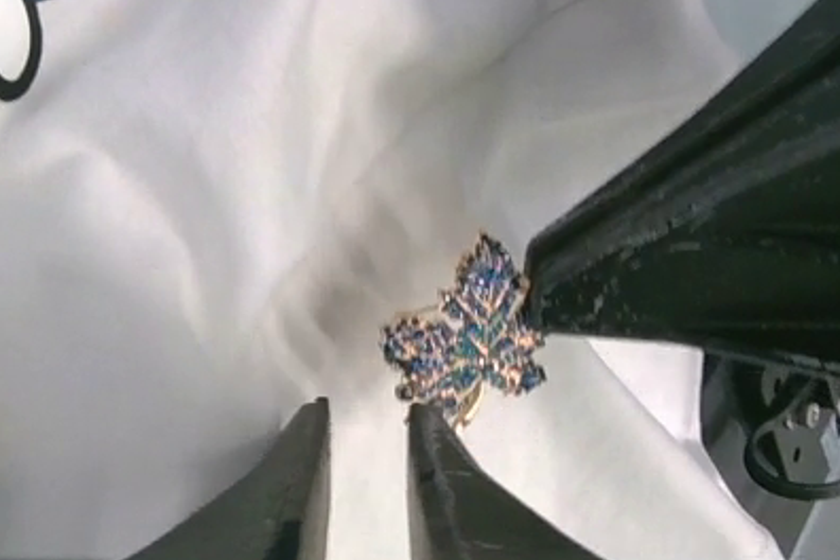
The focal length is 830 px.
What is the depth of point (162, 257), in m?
0.13
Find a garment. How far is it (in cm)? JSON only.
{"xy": [179, 363], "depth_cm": 13.3}
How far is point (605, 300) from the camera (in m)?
0.16
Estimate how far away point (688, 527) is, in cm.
24.1
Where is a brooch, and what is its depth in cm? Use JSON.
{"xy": [465, 331], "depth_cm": 16.6}
